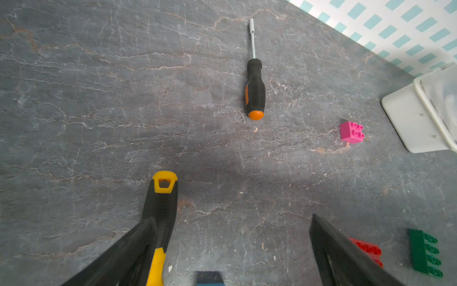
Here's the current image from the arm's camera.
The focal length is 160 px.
Scanning the image from right to left, is the black-and-orange screwdriver at (254, 91) passed before the short pink brick at (353, 135)? Return JSON.
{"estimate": "no"}
If a cursor moved straight across the picture from right to left, would it pass the short pink brick at (353, 135) before the black-and-orange screwdriver at (254, 91)? Return JSON.
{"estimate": "yes"}
